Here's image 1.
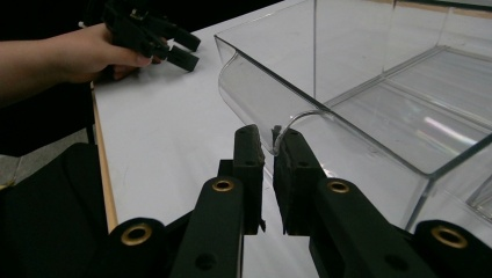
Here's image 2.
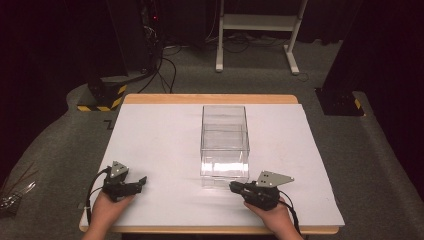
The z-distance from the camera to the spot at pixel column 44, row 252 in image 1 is 9.3 inches.
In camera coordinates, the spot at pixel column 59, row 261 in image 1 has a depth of 8.9 inches.
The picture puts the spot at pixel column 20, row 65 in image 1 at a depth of 12.8 inches.
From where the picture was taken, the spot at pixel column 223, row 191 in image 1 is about 2.7 inches away.
